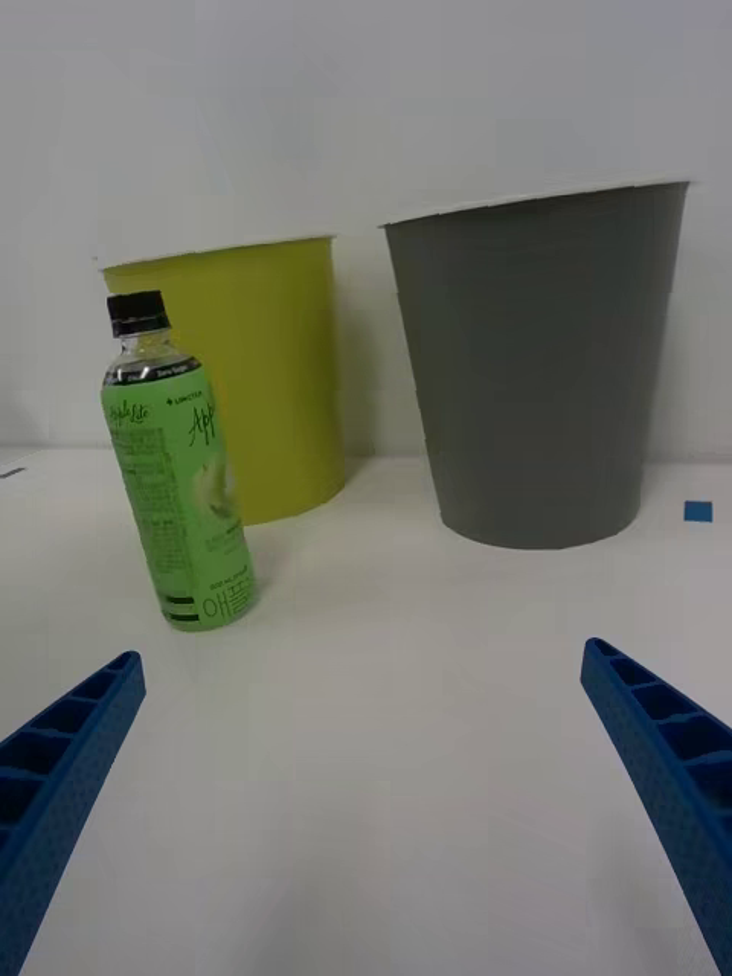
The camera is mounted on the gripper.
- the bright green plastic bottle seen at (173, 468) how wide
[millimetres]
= 61
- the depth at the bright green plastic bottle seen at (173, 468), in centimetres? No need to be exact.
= 34
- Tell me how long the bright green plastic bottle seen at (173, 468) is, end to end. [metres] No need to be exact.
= 0.20
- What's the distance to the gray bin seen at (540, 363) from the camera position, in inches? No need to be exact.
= 15
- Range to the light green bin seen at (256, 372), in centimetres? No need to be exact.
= 48
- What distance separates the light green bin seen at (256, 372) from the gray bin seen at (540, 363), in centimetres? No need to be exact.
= 22
